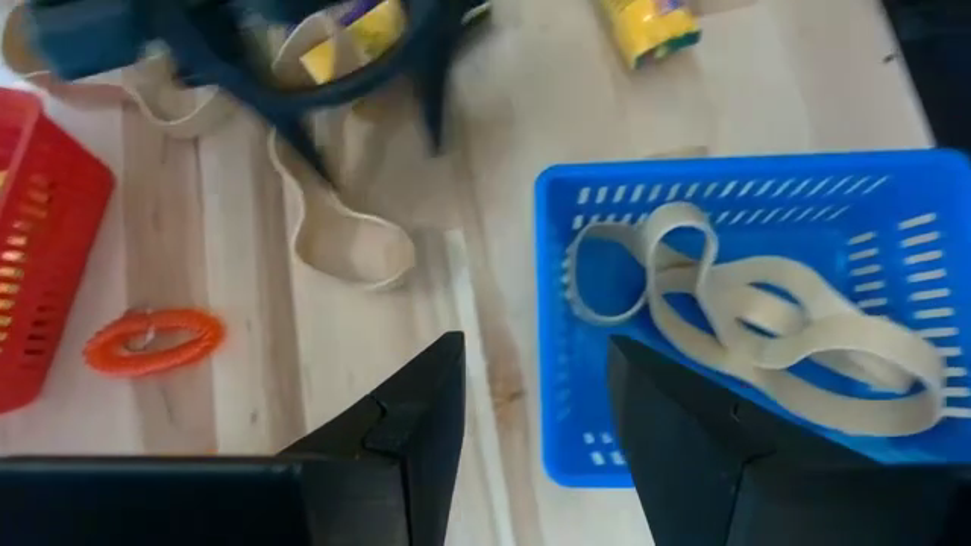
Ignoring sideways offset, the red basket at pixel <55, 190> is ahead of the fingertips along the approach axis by 13 centimeters.
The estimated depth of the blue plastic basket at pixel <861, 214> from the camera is 20 centimeters.
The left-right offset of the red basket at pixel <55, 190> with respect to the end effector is 21 centimeters to the left.
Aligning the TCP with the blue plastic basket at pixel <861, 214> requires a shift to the right.
